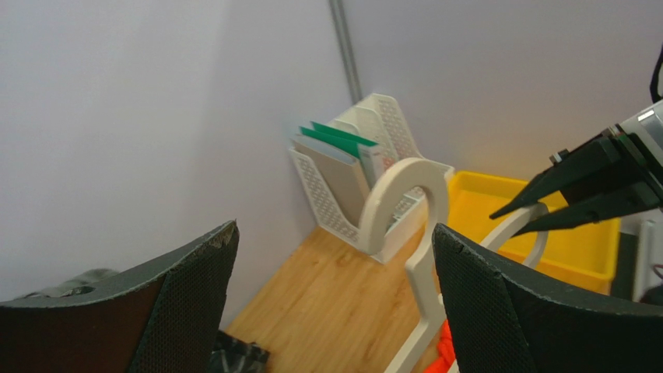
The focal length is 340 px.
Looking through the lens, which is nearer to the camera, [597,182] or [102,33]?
[597,182]

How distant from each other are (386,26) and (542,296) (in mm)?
890

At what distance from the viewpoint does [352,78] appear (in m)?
0.98

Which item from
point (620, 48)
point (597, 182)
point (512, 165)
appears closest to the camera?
point (597, 182)

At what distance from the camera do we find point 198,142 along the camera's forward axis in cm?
66.7

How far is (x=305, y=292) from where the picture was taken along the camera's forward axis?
0.84 meters

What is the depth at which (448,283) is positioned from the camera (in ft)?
0.41

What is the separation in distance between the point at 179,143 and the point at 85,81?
0.17m

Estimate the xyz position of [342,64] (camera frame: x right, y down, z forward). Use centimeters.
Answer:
(1.4, -35.3, 94.7)

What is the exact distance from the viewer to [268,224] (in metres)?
0.86

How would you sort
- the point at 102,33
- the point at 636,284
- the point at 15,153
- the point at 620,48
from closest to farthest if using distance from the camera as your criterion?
the point at 15,153
the point at 102,33
the point at 620,48
the point at 636,284

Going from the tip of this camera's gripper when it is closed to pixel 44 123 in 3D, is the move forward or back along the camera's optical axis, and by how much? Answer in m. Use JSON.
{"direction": "forward", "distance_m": 0.331}

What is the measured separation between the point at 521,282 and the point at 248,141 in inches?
28.76

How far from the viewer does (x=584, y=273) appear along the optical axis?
2.116 feet

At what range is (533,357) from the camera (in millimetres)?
73

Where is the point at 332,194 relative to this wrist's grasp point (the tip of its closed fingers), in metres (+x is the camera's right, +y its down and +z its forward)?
(-0.010, -0.006, 0.691)

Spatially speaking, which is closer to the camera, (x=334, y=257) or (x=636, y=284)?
(x=636, y=284)

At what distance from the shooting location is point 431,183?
0.19 meters

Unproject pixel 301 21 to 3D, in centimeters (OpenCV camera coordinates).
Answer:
(-8.6, -40.5, 80.3)

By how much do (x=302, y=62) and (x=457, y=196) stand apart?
556 mm

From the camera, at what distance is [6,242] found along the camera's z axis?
47.6 centimetres

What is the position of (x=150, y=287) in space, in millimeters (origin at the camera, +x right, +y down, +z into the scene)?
(-45, 23, 80)

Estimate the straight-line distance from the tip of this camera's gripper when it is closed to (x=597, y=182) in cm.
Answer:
26.8

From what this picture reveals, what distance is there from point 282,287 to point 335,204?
257 mm

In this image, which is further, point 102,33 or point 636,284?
point 636,284

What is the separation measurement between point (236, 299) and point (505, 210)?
2.295 feet

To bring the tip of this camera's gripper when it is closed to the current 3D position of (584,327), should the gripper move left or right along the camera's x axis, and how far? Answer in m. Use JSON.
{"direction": "right", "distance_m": 0.044}
